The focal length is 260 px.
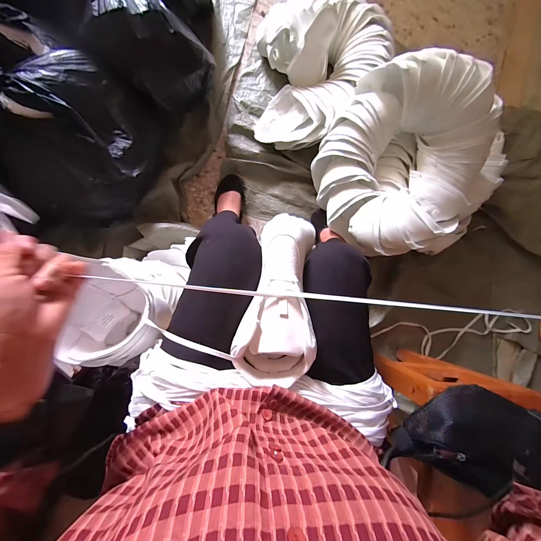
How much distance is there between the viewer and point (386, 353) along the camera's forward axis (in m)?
0.860

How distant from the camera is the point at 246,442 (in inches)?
9.16

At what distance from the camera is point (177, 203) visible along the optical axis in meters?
0.820

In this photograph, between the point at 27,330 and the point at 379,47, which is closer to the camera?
the point at 27,330

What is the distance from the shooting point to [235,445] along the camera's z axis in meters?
0.226

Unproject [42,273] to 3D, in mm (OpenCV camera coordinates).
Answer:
(-232, 3, 263)

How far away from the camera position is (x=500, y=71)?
1047 millimetres

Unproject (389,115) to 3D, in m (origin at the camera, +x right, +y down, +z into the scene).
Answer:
(0.329, -0.430, 0.716)

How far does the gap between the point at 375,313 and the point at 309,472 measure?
70.2cm

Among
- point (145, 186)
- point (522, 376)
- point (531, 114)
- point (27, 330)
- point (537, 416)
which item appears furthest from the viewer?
point (531, 114)

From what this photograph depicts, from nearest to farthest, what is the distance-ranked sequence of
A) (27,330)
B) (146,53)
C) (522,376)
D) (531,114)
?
(27,330) < (146,53) < (522,376) < (531,114)

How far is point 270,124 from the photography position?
0.866 metres

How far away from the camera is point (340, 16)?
83.6 cm

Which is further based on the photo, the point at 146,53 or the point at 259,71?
the point at 259,71

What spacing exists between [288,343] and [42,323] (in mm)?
262

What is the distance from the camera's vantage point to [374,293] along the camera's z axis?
34.53 inches

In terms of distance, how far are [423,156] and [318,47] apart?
462 millimetres

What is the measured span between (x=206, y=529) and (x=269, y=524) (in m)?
0.041

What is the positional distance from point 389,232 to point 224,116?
2.230 feet

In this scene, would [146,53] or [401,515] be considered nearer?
[401,515]

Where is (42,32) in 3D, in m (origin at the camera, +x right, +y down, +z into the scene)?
(-0.588, -0.614, 0.667)

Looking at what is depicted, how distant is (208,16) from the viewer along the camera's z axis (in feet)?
2.949

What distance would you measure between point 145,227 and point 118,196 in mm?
101
